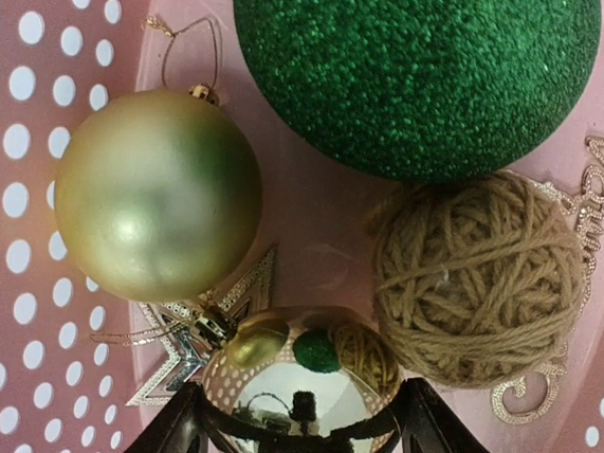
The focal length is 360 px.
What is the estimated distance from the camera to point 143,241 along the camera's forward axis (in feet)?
0.259

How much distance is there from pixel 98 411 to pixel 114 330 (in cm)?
3.3

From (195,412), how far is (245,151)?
2.55 inches

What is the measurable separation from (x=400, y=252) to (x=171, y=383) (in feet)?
0.358

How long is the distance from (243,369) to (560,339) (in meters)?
0.073

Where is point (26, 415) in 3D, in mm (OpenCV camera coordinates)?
(-81, 56, 76)

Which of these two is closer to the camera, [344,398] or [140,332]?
[344,398]

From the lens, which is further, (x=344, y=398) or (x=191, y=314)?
(x=191, y=314)

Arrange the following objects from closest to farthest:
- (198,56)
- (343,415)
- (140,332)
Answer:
(343,415) < (198,56) < (140,332)

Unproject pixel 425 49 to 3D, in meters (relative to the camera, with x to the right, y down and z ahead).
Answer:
(0.016, -0.023, 0.042)

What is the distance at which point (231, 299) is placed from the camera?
4.81 inches

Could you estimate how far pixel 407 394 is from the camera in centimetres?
8.2

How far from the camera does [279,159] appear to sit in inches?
4.51

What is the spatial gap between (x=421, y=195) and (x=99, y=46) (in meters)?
0.103

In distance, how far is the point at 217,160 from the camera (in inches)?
3.18

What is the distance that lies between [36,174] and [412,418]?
0.370 ft

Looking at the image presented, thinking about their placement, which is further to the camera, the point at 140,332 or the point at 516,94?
the point at 140,332

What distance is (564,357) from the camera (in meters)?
0.113

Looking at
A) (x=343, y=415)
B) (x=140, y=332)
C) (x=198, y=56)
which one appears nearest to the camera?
(x=343, y=415)

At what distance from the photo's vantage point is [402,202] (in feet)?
0.255

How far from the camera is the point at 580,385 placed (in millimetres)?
113

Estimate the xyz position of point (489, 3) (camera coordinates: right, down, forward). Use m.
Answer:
(0.023, -0.028, 0.035)

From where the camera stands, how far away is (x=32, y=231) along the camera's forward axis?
8.0cm
